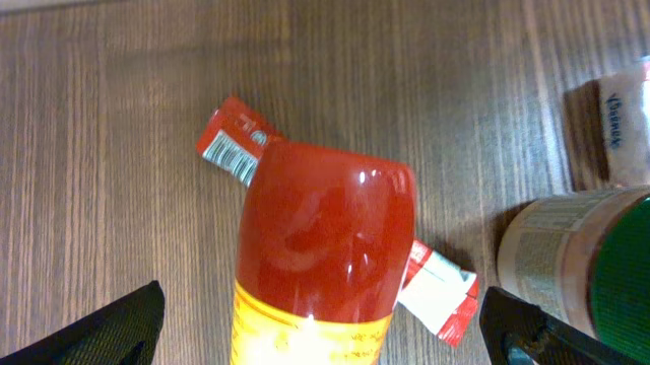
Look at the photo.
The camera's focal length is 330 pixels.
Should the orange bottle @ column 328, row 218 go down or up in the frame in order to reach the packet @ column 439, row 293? down
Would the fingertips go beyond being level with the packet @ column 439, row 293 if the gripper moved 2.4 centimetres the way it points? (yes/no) no
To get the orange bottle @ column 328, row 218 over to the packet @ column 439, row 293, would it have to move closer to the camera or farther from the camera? farther
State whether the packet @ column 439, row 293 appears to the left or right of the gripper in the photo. right
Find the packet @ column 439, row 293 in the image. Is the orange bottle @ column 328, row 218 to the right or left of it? left
